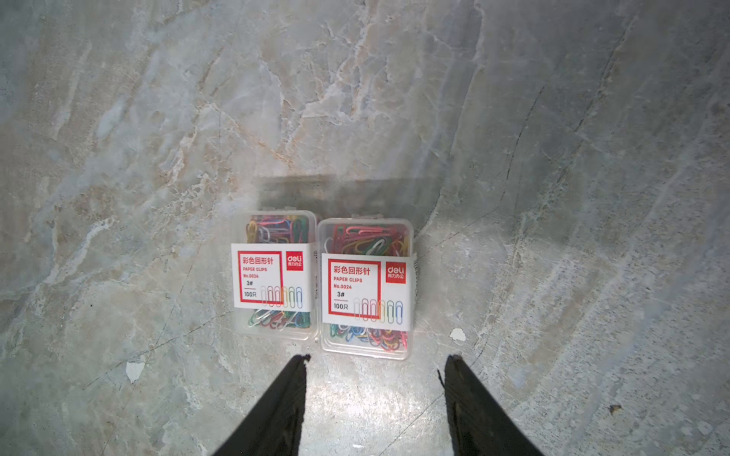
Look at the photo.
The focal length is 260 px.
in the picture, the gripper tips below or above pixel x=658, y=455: Above.
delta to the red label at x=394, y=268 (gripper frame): 1.1 centimeters right; 1.2 centimeters up; 4.4 centimeters forward.
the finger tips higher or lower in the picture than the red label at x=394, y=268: Lower.
